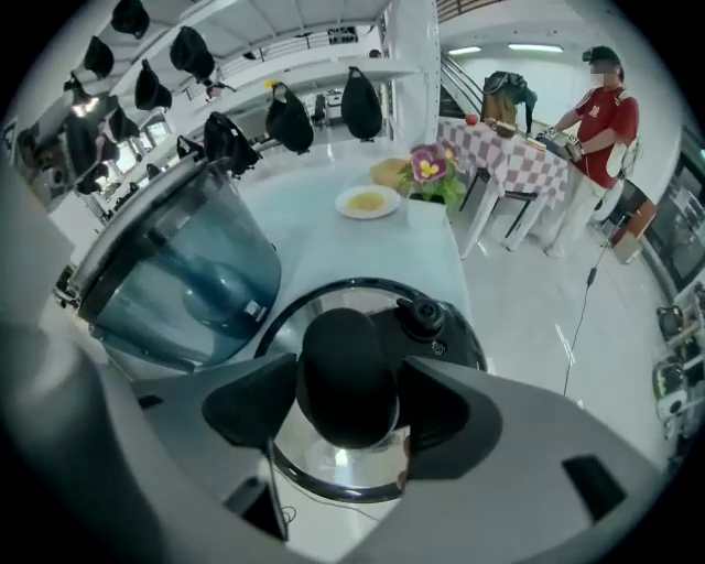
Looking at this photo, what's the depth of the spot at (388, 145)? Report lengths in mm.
Approximately 817 mm.
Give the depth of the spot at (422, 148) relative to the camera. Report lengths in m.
Close to 0.202 m.
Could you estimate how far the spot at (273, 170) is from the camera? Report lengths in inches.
The spot at (273, 170) sits about 29.3 in away.
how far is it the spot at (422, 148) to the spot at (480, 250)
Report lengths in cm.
They're about 124.1 cm apart.
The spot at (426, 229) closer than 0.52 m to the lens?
yes
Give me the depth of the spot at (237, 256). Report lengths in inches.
About 6.5 in from the camera.
